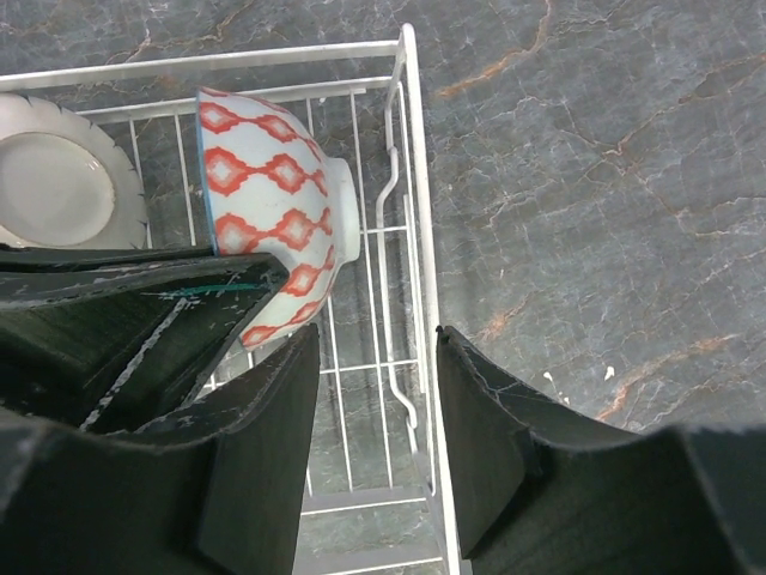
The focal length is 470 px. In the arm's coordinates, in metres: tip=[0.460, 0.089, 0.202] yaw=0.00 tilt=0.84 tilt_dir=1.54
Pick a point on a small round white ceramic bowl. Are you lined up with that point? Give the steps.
Small round white ceramic bowl: pixel (280, 198)
Spot straight below the gripper: (369, 298)
Gap right in the picture ~ -0.034 m
Gap up in the picture ~ 0.048 m
Picture right, in the arm's axes = (cos(yaw), sin(yaw)) = (cos(0.00), sin(0.00)) = (1.000, 0.000)
Picture up, in the arm's axes = (-sin(yaw), cos(yaw)) = (0.000, 1.000)
Move = gap right * picture right + gap up * picture up = -0.034 * (1.000, 0.000) + 0.048 * (0.000, 1.000) = (-0.034, 0.048) m
Goal = tip + move = (0.460, 0.089) + (-0.034, 0.048) = (0.426, 0.137) m
Distance to move = sqrt((-0.034)**2 + 0.048**2) = 0.059 m
Lined up (within 0.02 m)? 0.059 >= 0.02, so no
